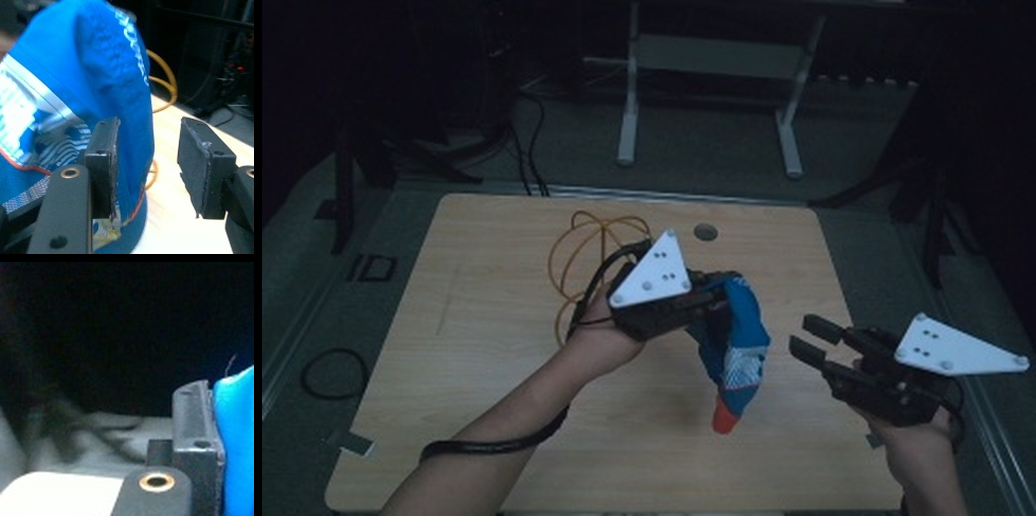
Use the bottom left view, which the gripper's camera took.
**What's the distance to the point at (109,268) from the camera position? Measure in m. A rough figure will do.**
From the lens, the point at (109,268) is about 1.3 metres away.

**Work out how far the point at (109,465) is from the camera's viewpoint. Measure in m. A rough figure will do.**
In camera coordinates, the point at (109,465) has a depth of 1.6 metres.

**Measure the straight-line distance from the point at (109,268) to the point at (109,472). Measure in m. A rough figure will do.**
The straight-line distance between the point at (109,268) and the point at (109,472) is 0.7 metres.

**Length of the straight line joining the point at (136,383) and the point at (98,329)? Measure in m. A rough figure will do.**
The actual distance between the point at (136,383) and the point at (98,329) is close to 0.2 metres.

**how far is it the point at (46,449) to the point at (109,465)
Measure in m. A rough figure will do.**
The point at (46,449) and the point at (109,465) sit about 0.3 metres from each other.

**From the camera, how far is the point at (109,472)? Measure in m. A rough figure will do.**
The range from the camera to the point at (109,472) is 1.6 metres.

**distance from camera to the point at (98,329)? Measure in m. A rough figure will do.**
From the lens, the point at (98,329) is about 1.5 metres away.

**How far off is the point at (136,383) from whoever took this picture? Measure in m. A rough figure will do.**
Relative to the camera, the point at (136,383) sits at a depth of 1.5 metres.

